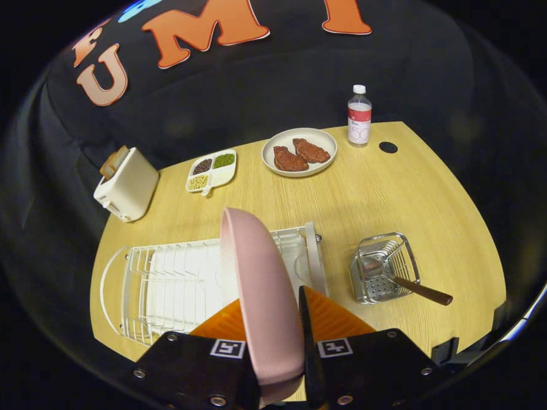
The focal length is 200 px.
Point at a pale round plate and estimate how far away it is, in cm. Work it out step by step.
Location: (299, 152)
Endpoints: (261, 155), (337, 149)
Span in the image = √((337 − 261)² + (155 − 149)²) = 76 px
Actual span ≈ 19.5 cm
Depth = focal length × actual span ÷ span in the image = 200 × 19.5 ÷ 76 = 51.3 cm
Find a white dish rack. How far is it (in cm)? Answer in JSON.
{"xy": [170, 285], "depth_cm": 33.6}
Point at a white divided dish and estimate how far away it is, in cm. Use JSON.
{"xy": [211, 170], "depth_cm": 52.0}
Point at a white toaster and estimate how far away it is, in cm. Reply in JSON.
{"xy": [126, 186], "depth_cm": 41.6}
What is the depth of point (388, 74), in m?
0.413
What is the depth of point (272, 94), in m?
0.511
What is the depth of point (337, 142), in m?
0.507
